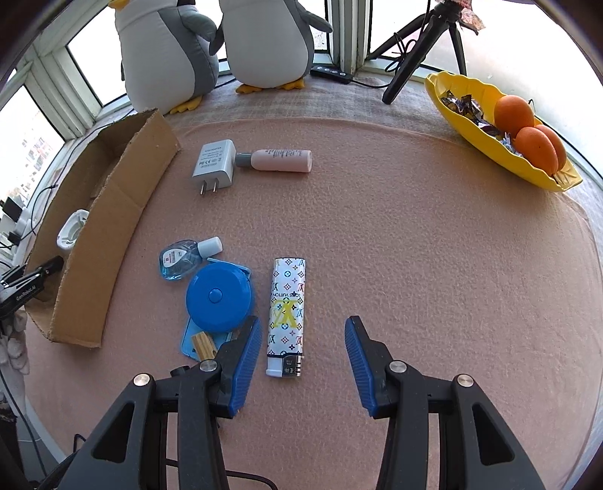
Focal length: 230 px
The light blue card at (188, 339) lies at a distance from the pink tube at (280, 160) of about 165 mm.
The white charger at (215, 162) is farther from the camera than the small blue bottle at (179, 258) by 26 mm.
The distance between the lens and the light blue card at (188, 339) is 153 mm.
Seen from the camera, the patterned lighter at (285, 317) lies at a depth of 148 mm.
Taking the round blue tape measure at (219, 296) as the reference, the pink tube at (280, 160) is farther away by 41 mm.
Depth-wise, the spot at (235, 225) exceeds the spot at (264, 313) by 28 mm.
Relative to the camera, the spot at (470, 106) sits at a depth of 185 mm.
